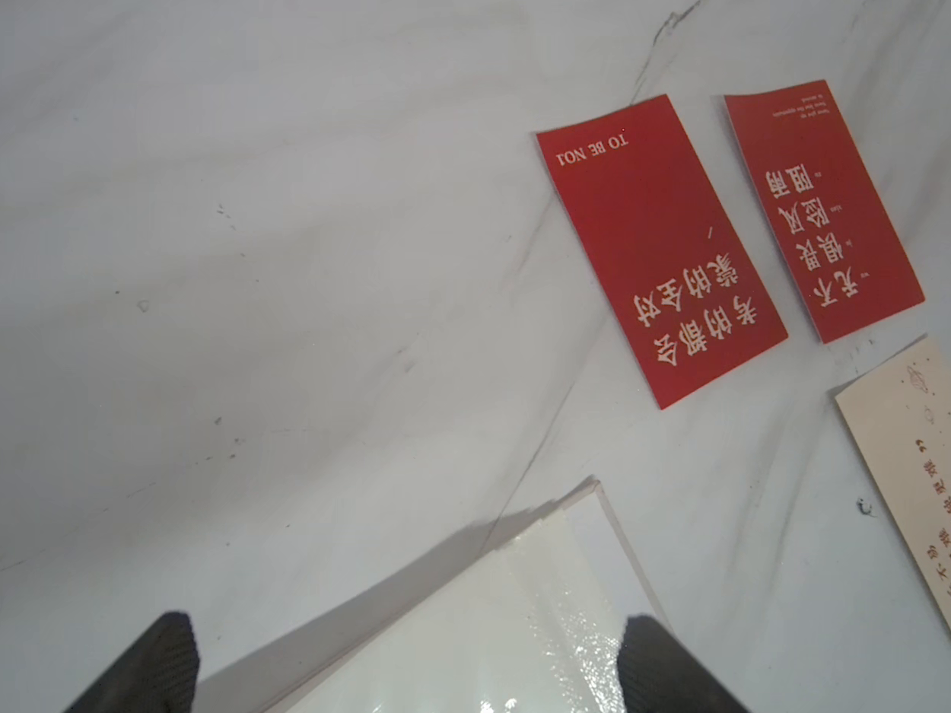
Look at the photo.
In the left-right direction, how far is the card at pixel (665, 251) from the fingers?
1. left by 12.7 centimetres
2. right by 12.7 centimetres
2. right by 12.7 centimetres
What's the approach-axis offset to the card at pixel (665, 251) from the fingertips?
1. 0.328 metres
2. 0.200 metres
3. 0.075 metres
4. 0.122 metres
2. 0.200 metres
